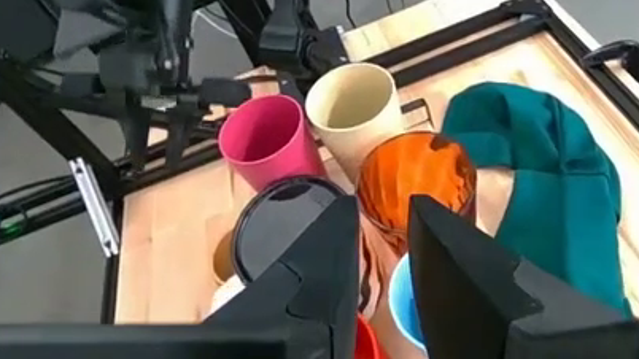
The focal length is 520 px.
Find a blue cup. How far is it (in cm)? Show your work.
Position in the image: (401, 307)
Edges: (396, 266), (410, 342)
Span in pixels = √((410 − 396)² + (342 − 266)²) = 77 px
Real span ≈ 5.0 cm
Depth = focal length × real span / span in pixels = 520 × 5.0 / 77 = 33.8 cm
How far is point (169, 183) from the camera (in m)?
0.823
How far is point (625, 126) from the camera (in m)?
0.643
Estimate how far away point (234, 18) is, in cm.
116.9
